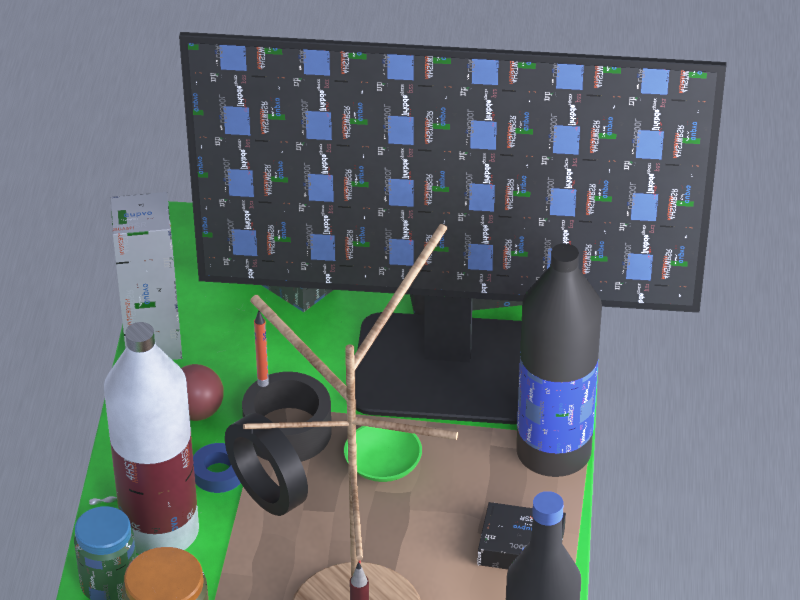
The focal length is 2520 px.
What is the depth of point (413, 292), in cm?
295.0
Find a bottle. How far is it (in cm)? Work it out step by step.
Position in the image: (558, 368)
Edges: (520, 358), (597, 361)
Size in pixels = √((597 − 520)² + (361 − 358)²) = 77 px
True size ≈ 8.6 cm
Distance = focal length × true size / size in pixels = 2520 × 8.6 / 77 = 281.5 cm
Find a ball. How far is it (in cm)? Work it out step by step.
Position in the image: (202, 391)
Edges: (200, 365), (208, 417)
Size in pixels = √((208 − 200)² + (417 − 365)²) = 53 px
True size ≈ 6.2 cm
Distance = focal length × true size / size in pixels = 2520 × 6.2 / 53 = 294.8 cm
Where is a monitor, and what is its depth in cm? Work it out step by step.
Position in the image: (463, 157)
Edges: (194, 219), (706, 248)
Size in pixels = √((706 − 194)² + (248 − 219)²) = 513 px
True size ≈ 58.7 cm
Distance = focal length × true size / size in pixels = 2520 × 58.7 / 513 = 288.4 cm
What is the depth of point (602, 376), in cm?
403.2
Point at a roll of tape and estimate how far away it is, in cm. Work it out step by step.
Position in the image: (255, 473)
Edges: (240, 420), (293, 508)
Size in pixels = √((293 − 240)² + (508 − 420)²) = 103 px
True size ≈ 10.3 cm
Distance = focal length × true size / size in pixels = 2520 × 10.3 / 103 = 252.0 cm
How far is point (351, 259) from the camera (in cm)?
292.3
